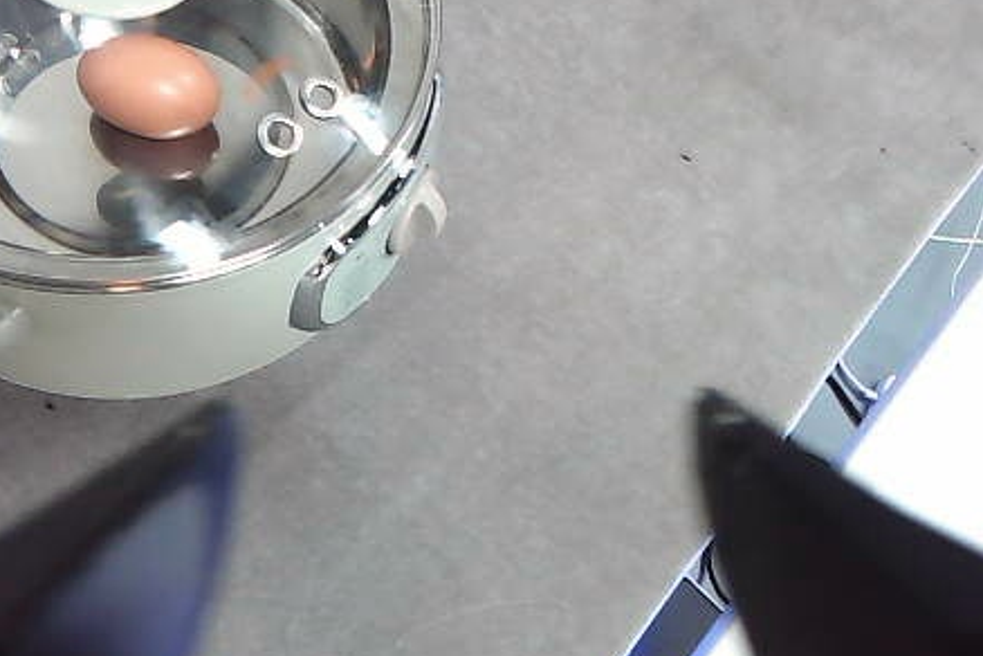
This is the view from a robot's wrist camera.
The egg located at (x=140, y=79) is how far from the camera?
42.1 cm
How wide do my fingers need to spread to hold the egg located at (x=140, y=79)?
5.6 cm
